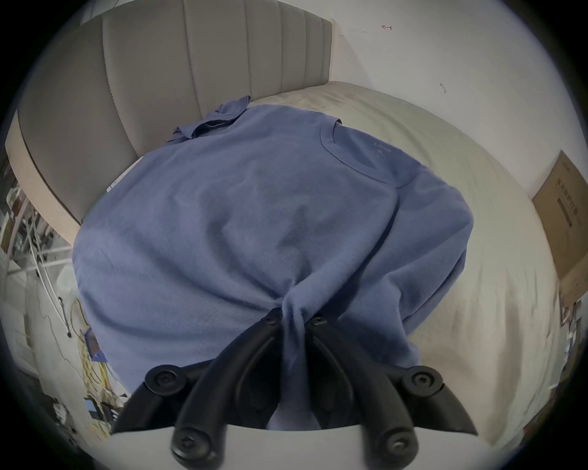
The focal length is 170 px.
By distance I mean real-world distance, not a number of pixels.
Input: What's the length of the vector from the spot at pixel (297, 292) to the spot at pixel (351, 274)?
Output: 0.041 m
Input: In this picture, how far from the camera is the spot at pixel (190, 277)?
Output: 0.111 m
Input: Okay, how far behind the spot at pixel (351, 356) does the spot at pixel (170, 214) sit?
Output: 0.080 m
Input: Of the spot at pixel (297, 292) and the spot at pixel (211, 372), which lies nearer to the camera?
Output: the spot at pixel (211, 372)
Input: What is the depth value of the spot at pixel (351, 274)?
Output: 0.117 m
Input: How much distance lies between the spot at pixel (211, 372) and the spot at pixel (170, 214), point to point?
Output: 0.144 m
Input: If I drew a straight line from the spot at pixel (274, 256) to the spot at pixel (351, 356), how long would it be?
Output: 0.082 m
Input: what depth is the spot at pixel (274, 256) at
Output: 0.121 m
